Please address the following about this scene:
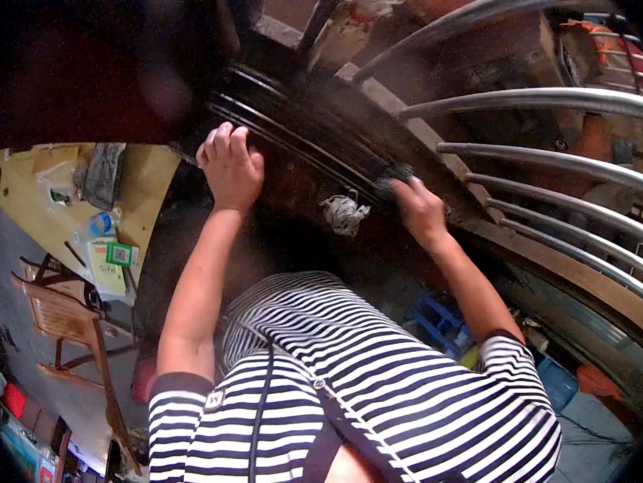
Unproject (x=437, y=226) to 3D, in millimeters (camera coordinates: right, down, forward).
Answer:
(194, -25, 381)

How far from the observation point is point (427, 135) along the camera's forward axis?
0.423m

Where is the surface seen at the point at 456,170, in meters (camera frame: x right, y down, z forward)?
(0.290, -0.153, 0.461)

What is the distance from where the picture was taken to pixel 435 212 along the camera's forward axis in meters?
0.383

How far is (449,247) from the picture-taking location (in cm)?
37.3

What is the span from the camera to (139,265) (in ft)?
2.118

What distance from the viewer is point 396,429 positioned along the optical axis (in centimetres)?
14.7

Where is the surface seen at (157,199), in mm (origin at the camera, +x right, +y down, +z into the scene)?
(-483, -123, 609)

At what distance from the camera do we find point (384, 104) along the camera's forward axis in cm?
38.2

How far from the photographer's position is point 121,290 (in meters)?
0.635

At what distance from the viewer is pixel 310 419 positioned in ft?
0.516

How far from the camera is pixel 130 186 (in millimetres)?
594
